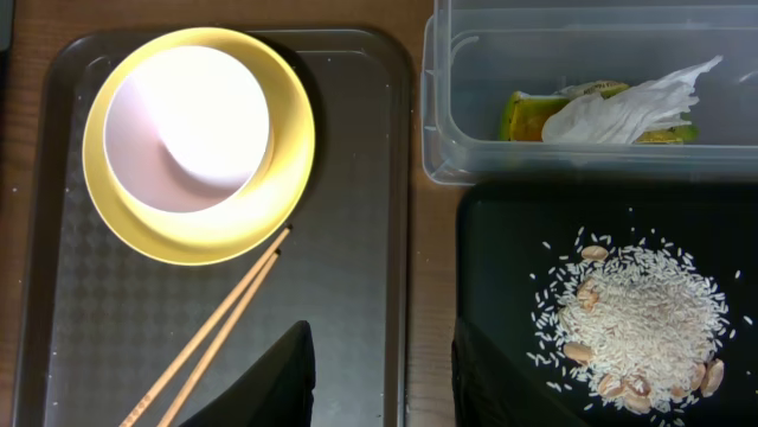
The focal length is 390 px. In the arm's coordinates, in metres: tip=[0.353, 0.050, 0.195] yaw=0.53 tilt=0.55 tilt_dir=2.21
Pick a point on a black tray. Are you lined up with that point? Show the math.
Black tray: at (120, 306)
Going straight down, the gripper lands at: (393, 289)
Offset right in the picture ≈ -0.221 m
Offset up in the picture ≈ -0.019 m
Picture right, in the arm's axes = (cos(yaw), sin(yaw)) = (cos(0.53), sin(0.53)) = (0.863, 0.506)
Picture up, in the arm's axes = (-sin(yaw), cos(yaw)) = (-0.506, 0.863)
Move = offset right × picture right + offset up × picture up = -0.221 × (0.863, 0.506) + (-0.019) × (-0.506, 0.863) = (-0.181, -0.128) m
New position = tip + move = (0.353, 0.050) + (-0.181, -0.128) = (0.172, -0.078) m
Length of the move = √((-0.181)² + (-0.128)²) = 0.222 m
Lined up (within 0.02 m)? 0.222 ≥ 0.02, so no
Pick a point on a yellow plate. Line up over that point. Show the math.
Yellow plate: at (201, 237)
Going straight down, the gripper lands at: (393, 289)
Offset right in the picture ≈ -0.153 m
Offset up in the picture ≈ 0.038 m
Picture right, in the arm's axes = (cos(yaw), sin(yaw)) = (cos(0.53), sin(0.53)) = (0.863, 0.506)
Picture up, in the arm's axes = (-sin(yaw), cos(yaw)) = (-0.506, 0.863)
Move = offset right × picture right + offset up × picture up = -0.153 × (0.863, 0.506) + 0.038 × (-0.506, 0.863) = (-0.151, -0.045) m
New position = tip + move = (0.353, 0.050) + (-0.151, -0.045) = (0.202, 0.005) m
Length of the move = √((-0.151)² + (-0.045)²) = 0.158 m
Lined up before the move (within 0.02 m)? 0.158 ≥ 0.02, so no
